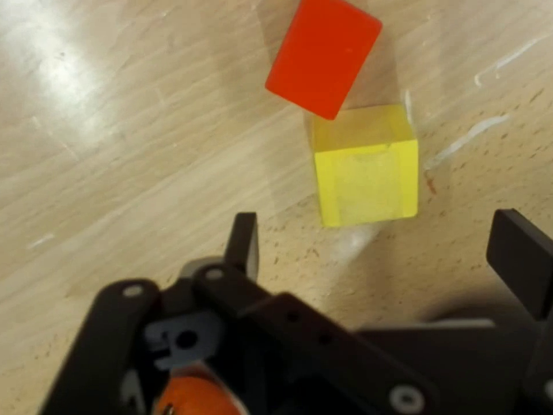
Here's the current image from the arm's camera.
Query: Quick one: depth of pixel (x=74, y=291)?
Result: about 25.2 centimeters
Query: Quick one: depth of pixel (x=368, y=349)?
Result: about 7.4 centimeters
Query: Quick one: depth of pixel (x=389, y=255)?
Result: about 21.7 centimeters
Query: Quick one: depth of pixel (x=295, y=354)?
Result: about 8.3 centimeters
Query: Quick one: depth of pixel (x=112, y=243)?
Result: about 23.6 centimeters
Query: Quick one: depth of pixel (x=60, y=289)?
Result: about 25.3 centimeters
